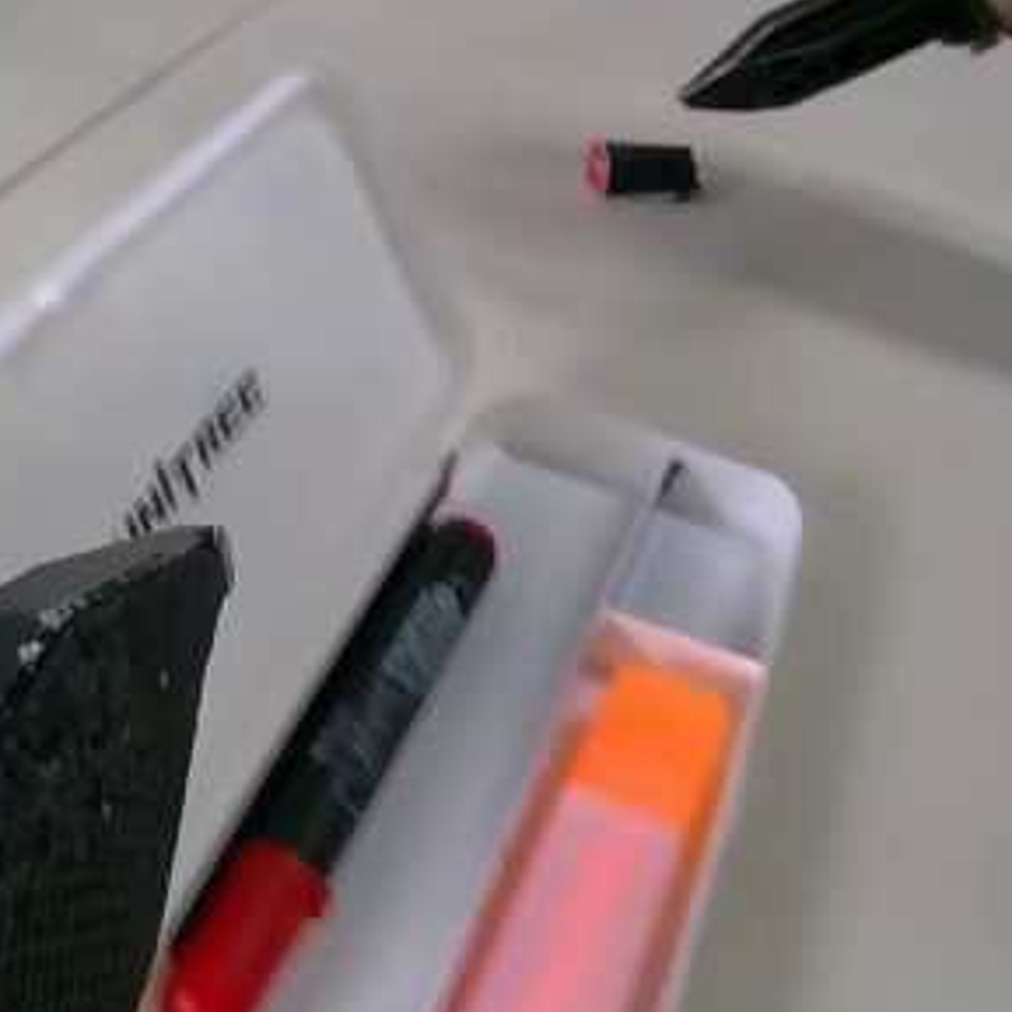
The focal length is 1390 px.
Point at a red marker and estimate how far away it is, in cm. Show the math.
Position in the image: (264, 898)
Edge pixels: (282, 758), (365, 803)
Span in pixels = √((365 - 282)² + (803 - 758)²) = 94 px
Actual span ≈ 1.7 cm
Distance from the camera = focal length × actual span / span in pixels = 1390 × 1.7 / 94 = 25.1 cm
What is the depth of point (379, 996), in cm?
24.2
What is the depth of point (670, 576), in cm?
33.1
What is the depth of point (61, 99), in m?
0.435
